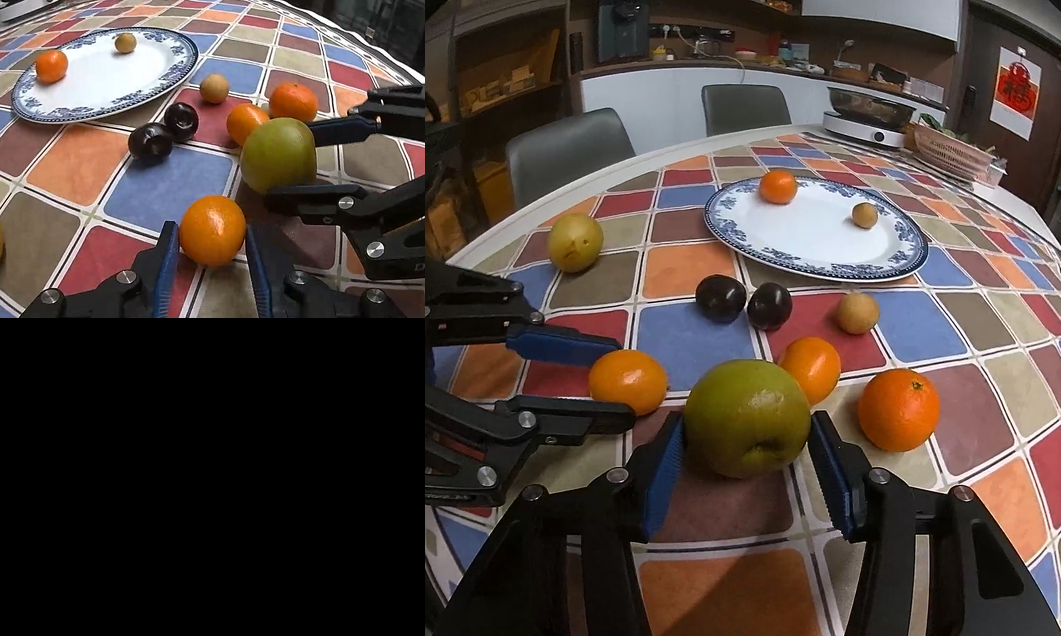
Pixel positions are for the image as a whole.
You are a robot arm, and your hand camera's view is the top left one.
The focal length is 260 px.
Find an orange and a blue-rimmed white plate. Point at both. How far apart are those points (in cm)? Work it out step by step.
Orange: pixel (213, 230), depth ≈ 11.1 cm
Blue-rimmed white plate: pixel (105, 75), depth ≈ 25.2 cm
Offset in the image plane ≈ 16.9 cm
Depth offset = 25.2 − 11.1 = 14.1 cm
Distance = √(offset in the image plane² + depth offset²) = √(16.9² + 14.1²) = 22.0 cm
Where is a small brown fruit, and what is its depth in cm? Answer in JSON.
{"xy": [125, 42], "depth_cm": 27.6}
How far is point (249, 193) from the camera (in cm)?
16.2
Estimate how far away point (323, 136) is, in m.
0.15
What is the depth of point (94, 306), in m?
0.06
